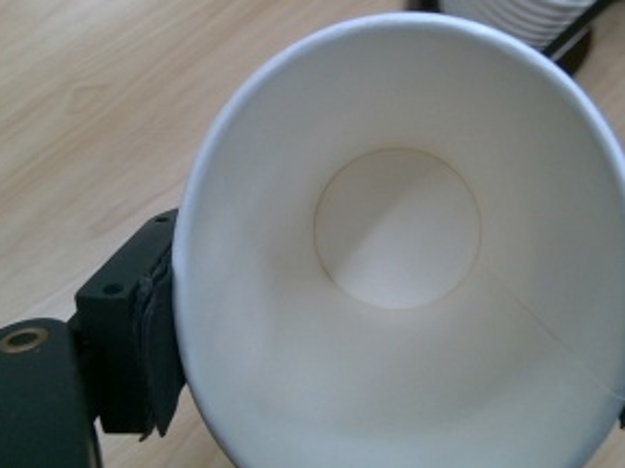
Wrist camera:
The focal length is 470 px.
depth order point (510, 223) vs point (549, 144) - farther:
point (510, 223)
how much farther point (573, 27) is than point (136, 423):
130mm
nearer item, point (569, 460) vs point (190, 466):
point (569, 460)
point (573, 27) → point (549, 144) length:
159mm
